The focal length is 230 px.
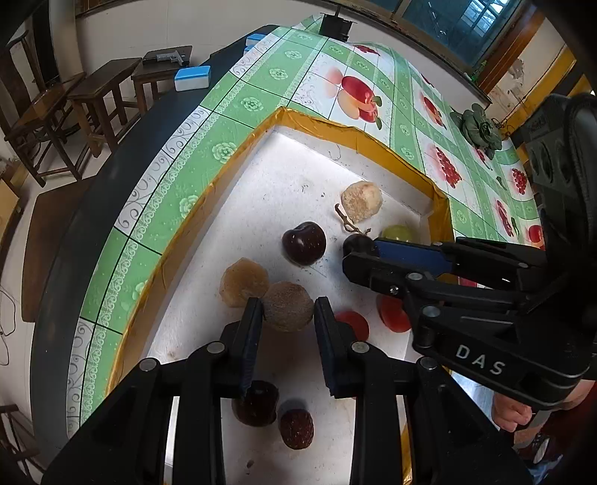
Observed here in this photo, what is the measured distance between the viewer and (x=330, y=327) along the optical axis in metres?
0.092

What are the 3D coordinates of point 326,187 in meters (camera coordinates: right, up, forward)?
(0.034, 0.050, 0.193)

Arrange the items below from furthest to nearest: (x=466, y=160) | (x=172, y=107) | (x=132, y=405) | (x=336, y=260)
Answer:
(x=466, y=160), (x=172, y=107), (x=336, y=260), (x=132, y=405)

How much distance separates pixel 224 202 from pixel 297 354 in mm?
116

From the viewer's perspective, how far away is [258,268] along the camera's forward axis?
13.5 cm

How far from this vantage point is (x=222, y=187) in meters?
0.143

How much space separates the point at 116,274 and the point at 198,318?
0.059 m

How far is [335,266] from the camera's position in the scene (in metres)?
0.169

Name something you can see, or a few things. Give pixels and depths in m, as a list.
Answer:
- green fruit-print tablecloth [231, 101]: 0.189 m
- rough brown round fruit [287, 306]: 0.119 m

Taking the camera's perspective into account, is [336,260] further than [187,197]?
Yes

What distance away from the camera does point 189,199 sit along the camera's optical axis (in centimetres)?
15.1

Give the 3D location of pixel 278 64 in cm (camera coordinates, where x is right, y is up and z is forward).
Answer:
(-1.1, 22.2, 22.0)

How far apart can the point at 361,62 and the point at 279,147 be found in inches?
9.96

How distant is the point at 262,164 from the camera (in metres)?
0.181

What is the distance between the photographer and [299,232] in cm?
14.4

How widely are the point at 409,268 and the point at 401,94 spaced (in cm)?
37.8

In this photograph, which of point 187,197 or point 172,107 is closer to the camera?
point 187,197

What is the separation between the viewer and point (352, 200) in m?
0.179
